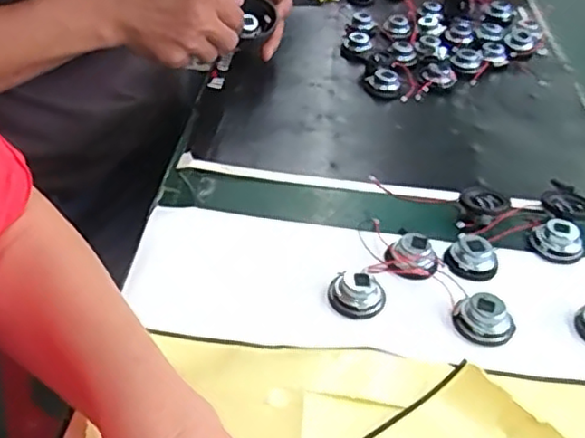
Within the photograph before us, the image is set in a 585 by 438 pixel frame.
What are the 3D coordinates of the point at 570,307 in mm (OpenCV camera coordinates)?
(181, 57, 455)

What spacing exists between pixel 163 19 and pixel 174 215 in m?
0.19

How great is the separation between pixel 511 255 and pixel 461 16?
398 millimetres

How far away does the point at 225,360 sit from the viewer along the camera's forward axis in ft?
1.30

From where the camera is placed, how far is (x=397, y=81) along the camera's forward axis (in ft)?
2.17

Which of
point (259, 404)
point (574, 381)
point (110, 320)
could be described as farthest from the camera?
point (574, 381)

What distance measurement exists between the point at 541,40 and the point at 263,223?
0.46m

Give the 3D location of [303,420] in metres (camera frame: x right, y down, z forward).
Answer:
(0.005, 0.111, 0.372)

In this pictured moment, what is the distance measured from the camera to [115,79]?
0.69 m

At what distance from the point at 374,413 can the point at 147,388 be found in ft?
0.51

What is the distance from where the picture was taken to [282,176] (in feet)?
1.77

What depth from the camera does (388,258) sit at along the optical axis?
471mm

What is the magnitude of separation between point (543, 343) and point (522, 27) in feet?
1.49

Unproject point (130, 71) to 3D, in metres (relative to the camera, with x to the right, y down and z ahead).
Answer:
(-0.182, -0.167, 0.697)

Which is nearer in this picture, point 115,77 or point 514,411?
point 514,411

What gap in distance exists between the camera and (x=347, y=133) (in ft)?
1.99

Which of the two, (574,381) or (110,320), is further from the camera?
(574,381)

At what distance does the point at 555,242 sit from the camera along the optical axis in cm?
49.4

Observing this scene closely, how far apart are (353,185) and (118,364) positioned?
298 millimetres

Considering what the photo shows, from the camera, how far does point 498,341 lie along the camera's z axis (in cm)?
43.0

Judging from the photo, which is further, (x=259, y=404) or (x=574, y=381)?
(x=574, y=381)

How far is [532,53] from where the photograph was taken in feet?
2.48

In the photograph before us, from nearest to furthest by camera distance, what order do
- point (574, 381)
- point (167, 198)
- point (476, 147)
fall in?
point (574, 381)
point (167, 198)
point (476, 147)
